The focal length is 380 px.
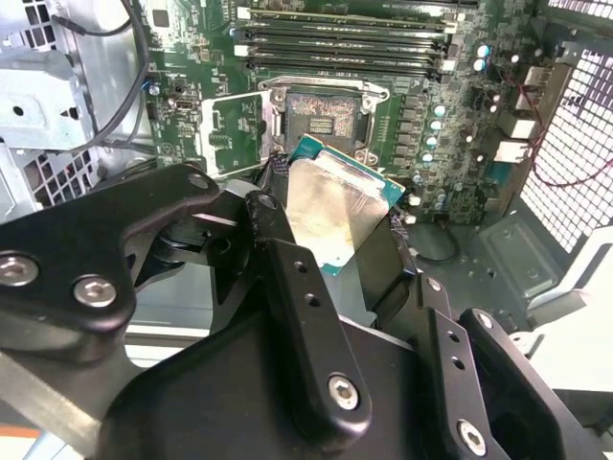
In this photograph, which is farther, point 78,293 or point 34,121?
point 34,121

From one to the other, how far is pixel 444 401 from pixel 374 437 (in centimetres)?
1.7

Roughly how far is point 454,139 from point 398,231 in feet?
0.70

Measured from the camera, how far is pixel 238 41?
0.27 meters

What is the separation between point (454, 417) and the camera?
0.07m

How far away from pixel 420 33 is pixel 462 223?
181 mm

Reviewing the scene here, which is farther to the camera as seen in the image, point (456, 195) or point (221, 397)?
point (456, 195)

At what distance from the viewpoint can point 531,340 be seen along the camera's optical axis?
242 millimetres

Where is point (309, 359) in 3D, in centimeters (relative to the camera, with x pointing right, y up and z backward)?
(0.1, -2.3, -6.5)

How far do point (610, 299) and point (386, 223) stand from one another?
188mm

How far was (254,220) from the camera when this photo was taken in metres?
0.10

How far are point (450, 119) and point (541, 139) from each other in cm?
6.8

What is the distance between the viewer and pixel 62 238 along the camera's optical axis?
0.07 meters

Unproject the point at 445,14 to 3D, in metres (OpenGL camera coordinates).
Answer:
(0.098, 0.148, -0.262)

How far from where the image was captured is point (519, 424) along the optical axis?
0.09 metres

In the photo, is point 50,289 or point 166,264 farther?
point 166,264

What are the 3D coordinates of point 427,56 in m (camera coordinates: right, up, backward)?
(0.090, 0.126, -0.276)

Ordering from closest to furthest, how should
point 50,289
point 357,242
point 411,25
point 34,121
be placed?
point 50,289
point 357,242
point 34,121
point 411,25

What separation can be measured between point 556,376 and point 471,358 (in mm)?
232

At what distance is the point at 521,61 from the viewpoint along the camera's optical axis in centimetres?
27.7

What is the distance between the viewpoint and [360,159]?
32.7 centimetres

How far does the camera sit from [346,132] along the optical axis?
12.35 inches

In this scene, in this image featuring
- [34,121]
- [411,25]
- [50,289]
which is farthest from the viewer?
[411,25]
